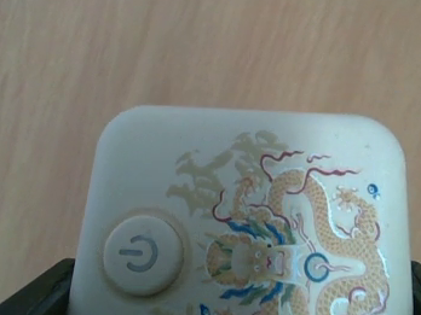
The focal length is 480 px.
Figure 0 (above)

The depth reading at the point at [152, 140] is 9.1 cm.
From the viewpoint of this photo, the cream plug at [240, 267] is 8.1 cm away.
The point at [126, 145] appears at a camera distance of 9.1 cm.
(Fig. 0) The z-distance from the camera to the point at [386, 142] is 8.7 cm.
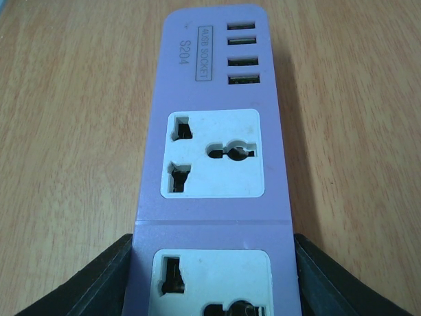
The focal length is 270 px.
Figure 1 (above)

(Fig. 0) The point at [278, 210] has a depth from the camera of 8.2 cm.
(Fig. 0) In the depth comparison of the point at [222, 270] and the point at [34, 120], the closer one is the point at [222, 270].
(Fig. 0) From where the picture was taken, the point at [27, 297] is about 7.9 cm away.
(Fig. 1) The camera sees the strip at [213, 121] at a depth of 9.7 cm.
